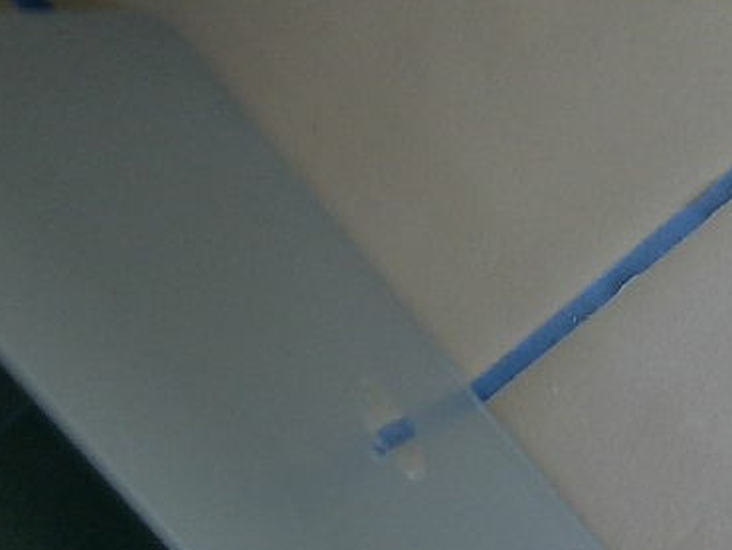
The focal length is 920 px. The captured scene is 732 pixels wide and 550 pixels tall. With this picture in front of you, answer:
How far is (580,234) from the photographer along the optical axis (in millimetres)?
356

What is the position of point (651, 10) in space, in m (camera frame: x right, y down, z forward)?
(0.105, -0.097, 0.336)

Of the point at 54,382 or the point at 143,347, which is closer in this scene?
the point at 54,382

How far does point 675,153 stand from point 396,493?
18.4 centimetres

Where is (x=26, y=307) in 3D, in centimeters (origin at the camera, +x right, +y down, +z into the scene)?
(-5.8, 0.6, 15.9)

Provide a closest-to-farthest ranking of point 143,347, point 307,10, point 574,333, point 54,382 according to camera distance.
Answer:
1. point 54,382
2. point 143,347
3. point 307,10
4. point 574,333

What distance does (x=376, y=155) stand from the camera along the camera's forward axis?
1.154 ft

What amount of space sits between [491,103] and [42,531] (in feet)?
0.840

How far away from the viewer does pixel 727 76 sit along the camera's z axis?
0.340 meters

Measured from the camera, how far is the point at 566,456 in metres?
0.376

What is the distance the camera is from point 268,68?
1.135 feet

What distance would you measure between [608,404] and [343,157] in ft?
0.476

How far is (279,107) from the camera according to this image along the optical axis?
1.145ft

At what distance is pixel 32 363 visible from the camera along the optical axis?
15.2 centimetres

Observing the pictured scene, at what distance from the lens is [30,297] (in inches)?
6.38

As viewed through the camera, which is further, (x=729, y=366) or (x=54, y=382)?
(x=729, y=366)

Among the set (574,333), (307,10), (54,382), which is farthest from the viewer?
(574,333)

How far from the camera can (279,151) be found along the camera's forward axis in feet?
1.155

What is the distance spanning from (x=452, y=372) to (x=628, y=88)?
12.7 centimetres

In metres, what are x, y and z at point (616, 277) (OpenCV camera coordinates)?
(0.098, 0.001, 0.359)

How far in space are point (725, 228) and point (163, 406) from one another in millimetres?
254

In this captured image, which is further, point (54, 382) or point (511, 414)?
point (511, 414)

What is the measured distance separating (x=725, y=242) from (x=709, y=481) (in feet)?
0.327
